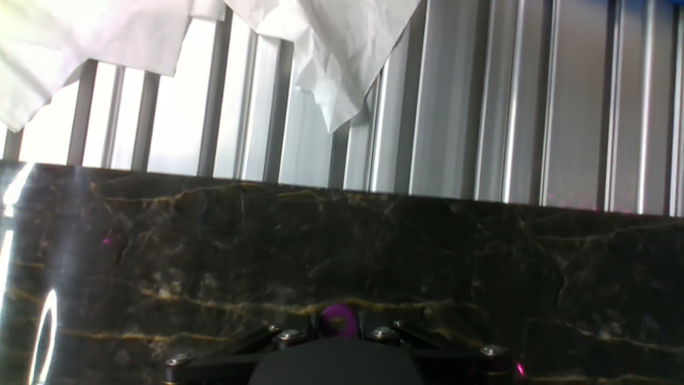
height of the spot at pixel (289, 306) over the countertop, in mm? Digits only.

0

